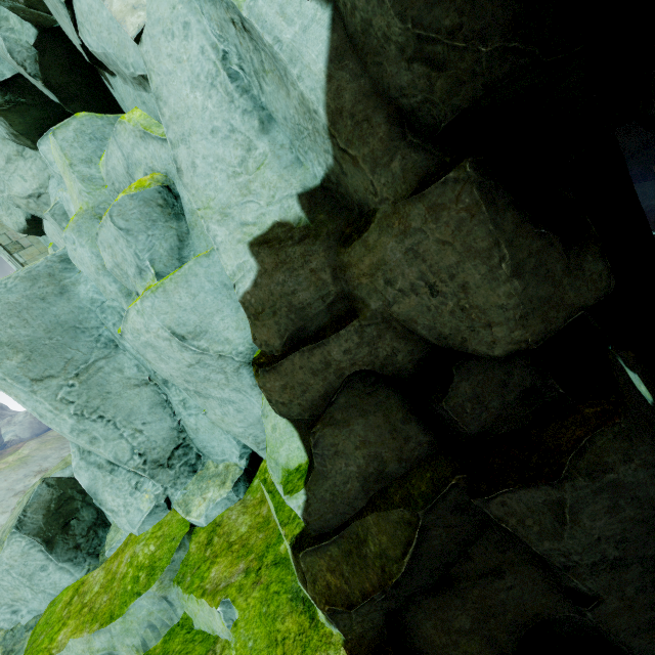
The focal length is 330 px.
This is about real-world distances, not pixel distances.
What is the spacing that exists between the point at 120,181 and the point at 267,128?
12.0 feet

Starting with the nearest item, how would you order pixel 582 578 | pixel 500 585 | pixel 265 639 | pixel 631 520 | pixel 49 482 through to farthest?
pixel 631 520 → pixel 582 578 → pixel 500 585 → pixel 265 639 → pixel 49 482

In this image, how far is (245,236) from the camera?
3018 mm

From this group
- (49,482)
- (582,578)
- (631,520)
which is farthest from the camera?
(49,482)

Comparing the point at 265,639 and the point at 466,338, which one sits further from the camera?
the point at 265,639

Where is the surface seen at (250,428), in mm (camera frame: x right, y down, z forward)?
(-1260, 1644, 5340)

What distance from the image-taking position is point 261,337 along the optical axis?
3.24m

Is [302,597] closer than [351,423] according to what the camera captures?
No

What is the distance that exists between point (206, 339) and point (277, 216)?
205cm

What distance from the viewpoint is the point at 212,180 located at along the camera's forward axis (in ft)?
9.83

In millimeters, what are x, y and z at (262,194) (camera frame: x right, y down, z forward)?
(-585, -1193, 2947)

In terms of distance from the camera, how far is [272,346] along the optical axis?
3.23 meters

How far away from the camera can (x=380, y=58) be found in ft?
6.77

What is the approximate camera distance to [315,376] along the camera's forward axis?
3.16 metres

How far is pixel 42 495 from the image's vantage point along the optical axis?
6.74m

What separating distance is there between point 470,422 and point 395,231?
1848mm

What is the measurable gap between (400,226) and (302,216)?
0.92 meters

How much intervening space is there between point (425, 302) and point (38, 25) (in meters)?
6.75

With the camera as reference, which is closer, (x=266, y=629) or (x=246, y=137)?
(x=246, y=137)

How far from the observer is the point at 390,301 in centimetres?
279

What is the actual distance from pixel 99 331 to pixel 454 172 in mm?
6213

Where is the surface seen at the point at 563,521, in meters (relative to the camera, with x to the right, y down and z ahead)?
(1.86, 1.53, 2.58)

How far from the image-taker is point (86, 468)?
601 centimetres
